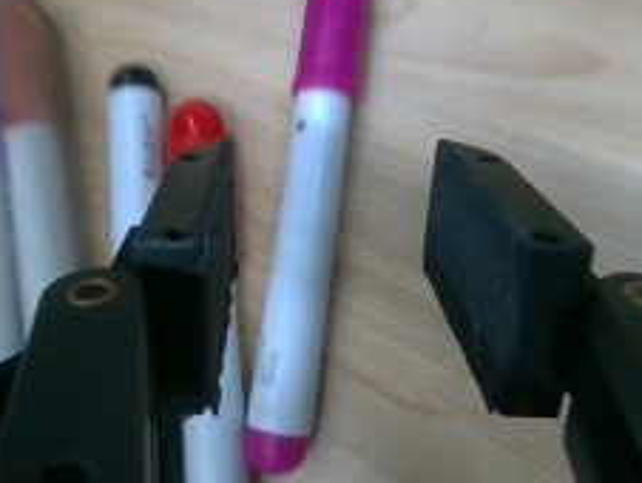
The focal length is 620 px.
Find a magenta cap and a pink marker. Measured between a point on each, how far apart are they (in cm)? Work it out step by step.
Magenta cap: pixel (333, 21), depth: about 15.8 cm
Pink marker: pixel (279, 430), depth: about 13.8 cm
Gap in the image plane: about 9.7 cm
Depth gap = 15.8 - 13.8 = 2.0 cm
Distance = sqrt(gap in the image plane^2 + depth gap^2) = sqrt(9.7^2 + 2.0^2) = 9.9 cm
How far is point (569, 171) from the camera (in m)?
0.149
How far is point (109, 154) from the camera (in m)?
0.184
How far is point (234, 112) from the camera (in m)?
0.177
